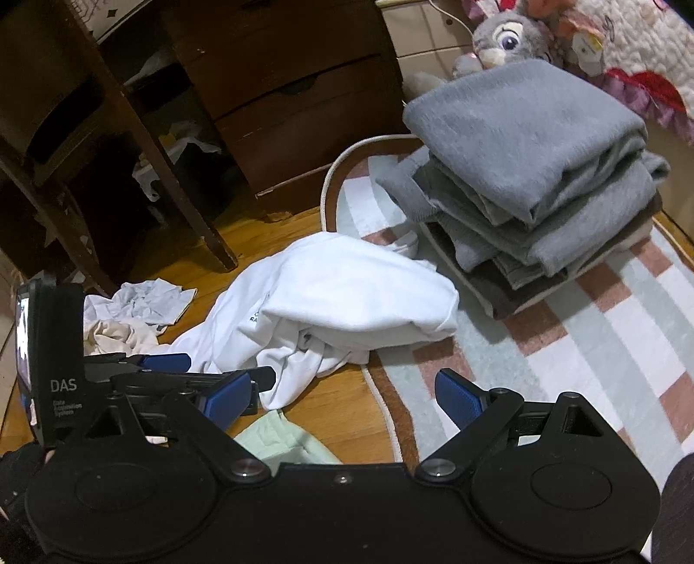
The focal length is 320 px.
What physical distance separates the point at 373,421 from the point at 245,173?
1.663 ft

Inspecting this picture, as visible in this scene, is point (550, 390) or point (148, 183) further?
point (148, 183)

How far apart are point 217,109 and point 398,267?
437 mm

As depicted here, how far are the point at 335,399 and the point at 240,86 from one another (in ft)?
1.727

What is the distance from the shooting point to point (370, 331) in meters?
0.325

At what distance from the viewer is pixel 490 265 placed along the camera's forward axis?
0.337 metres

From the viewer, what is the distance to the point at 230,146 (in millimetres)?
533

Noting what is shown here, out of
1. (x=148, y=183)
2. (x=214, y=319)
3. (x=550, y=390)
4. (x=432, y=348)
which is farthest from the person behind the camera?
(x=148, y=183)

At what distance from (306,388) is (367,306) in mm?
140

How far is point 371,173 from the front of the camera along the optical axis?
595 mm

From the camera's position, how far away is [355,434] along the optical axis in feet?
1.108

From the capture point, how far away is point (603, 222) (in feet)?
0.777

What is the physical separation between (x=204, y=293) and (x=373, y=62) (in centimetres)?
54.9

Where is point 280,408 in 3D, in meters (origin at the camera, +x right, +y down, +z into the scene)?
(-0.081, 0.137, 0.383)

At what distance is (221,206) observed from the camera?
0.779m

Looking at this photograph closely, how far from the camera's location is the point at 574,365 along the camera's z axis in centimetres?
28.4

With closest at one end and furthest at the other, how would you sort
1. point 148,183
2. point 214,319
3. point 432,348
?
point 432,348 < point 214,319 < point 148,183

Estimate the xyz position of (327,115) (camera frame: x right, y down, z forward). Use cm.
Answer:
(-3.2, -34.6, 53.4)

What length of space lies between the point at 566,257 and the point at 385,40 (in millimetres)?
494

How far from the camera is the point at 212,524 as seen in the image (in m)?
0.040

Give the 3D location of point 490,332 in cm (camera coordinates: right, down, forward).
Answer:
(17.2, 3.8, 35.0)

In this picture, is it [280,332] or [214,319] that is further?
[214,319]

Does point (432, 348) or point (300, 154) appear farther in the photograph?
point (300, 154)
